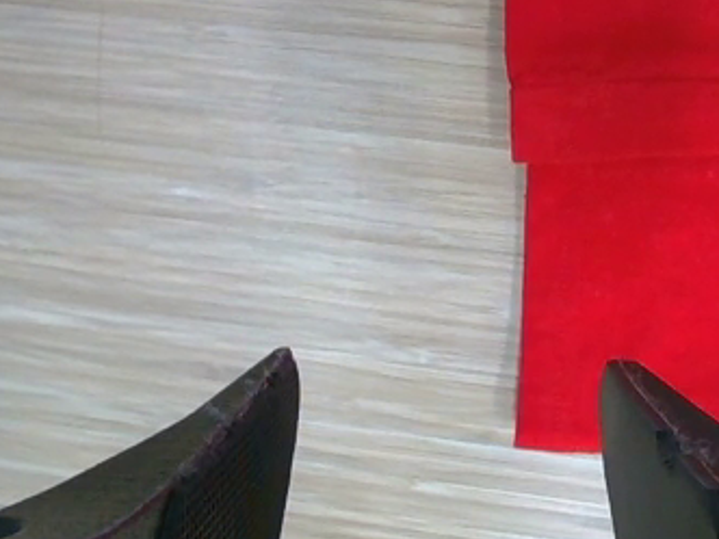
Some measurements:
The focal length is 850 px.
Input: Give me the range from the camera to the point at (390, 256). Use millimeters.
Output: 273 millimeters
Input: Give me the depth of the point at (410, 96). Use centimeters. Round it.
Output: 25 centimeters
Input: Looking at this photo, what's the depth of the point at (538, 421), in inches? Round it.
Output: 11 inches
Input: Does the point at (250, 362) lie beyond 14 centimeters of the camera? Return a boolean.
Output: true
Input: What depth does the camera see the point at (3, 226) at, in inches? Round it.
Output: 12 inches
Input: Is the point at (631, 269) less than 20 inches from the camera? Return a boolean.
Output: true
